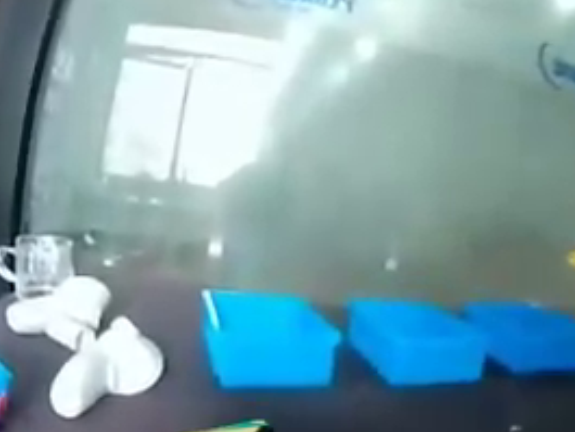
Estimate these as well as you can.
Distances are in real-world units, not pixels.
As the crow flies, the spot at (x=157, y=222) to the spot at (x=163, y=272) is 3.3 inches.
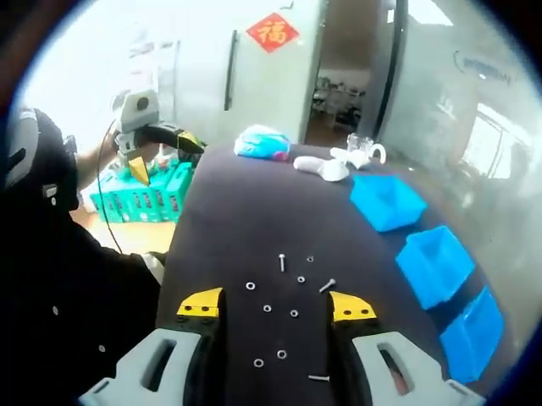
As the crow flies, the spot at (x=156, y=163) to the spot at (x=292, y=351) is 58.0 inches.
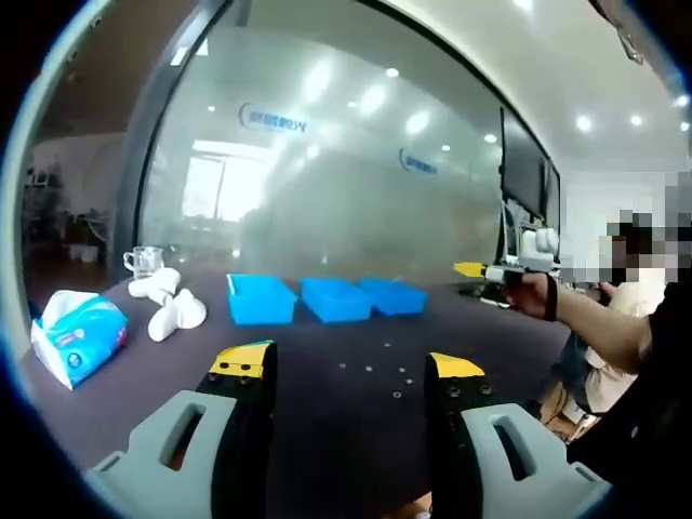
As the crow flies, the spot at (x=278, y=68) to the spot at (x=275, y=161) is 15.6 inches.
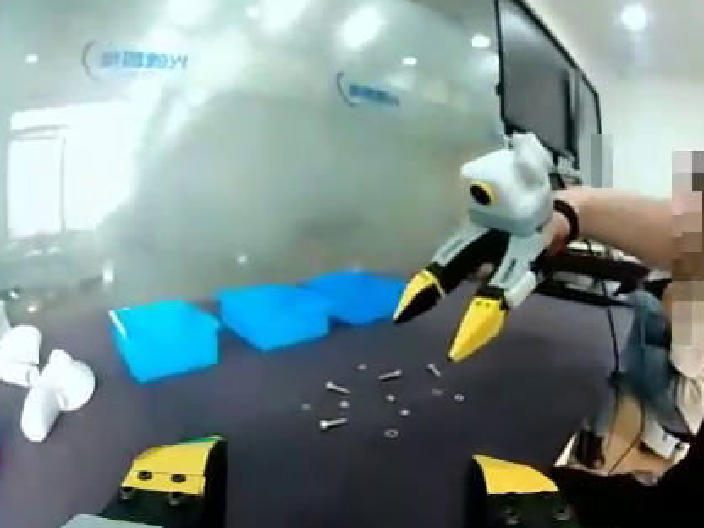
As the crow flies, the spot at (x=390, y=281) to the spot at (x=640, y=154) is 126.3 inches.
